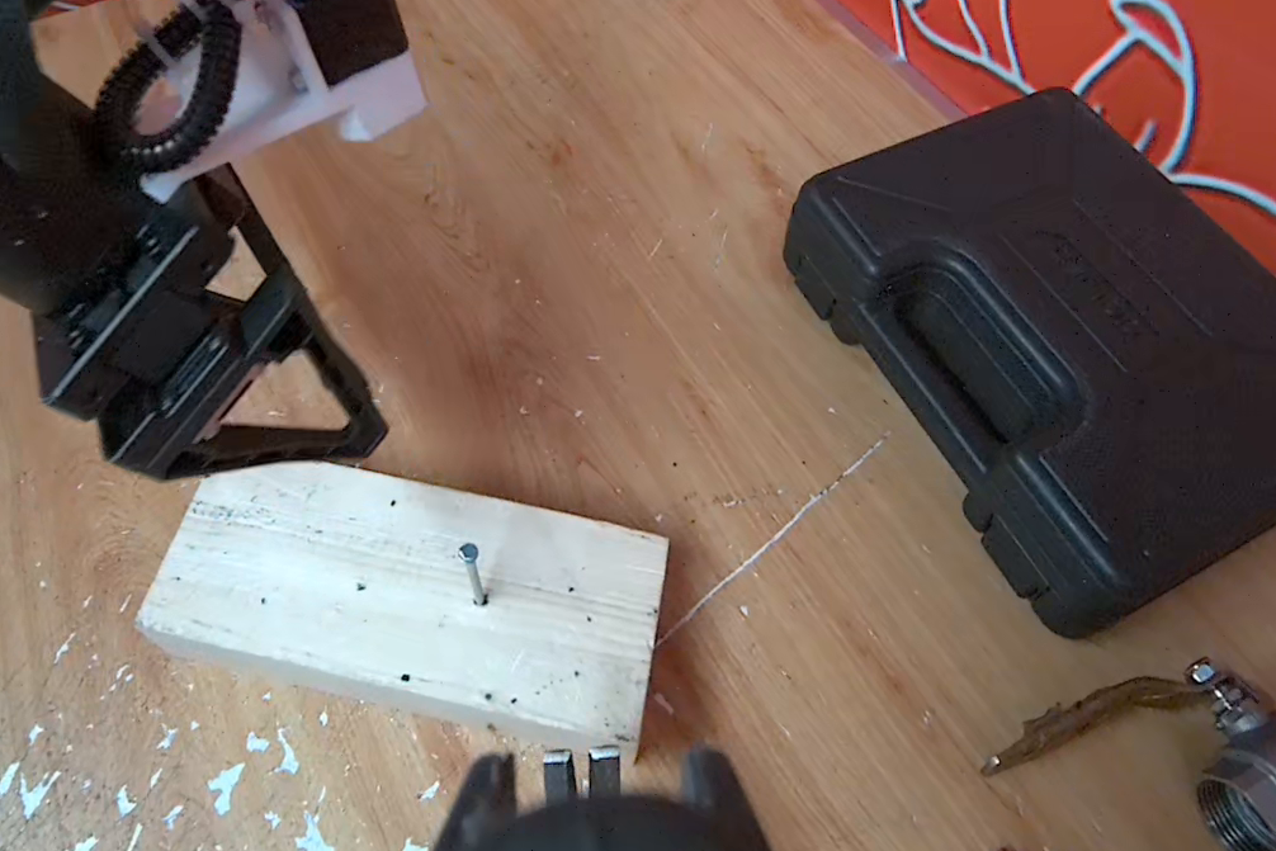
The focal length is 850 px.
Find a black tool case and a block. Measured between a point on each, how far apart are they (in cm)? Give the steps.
Black tool case: pixel (1129, 386), depth ≈ 38.0 cm
Block: pixel (310, 586), depth ≈ 35.0 cm
Difference across the image ≈ 36.3 cm
Depth difference = 38.0 - 35.0 = 3.0 cm
Straight-line distance = √(difference across the image² + depth difference²) = √(36.3² + 3.0²) = 36.4 cm
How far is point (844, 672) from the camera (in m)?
0.372
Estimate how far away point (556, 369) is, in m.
0.455
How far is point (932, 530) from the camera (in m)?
0.410
